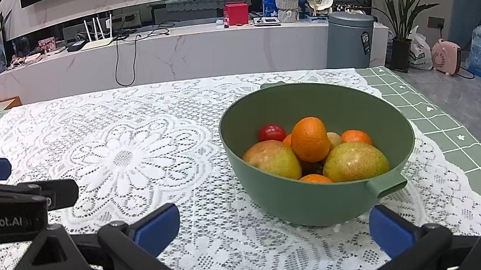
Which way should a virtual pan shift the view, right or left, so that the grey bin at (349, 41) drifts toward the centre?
right
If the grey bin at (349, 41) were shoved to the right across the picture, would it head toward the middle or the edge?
the edge
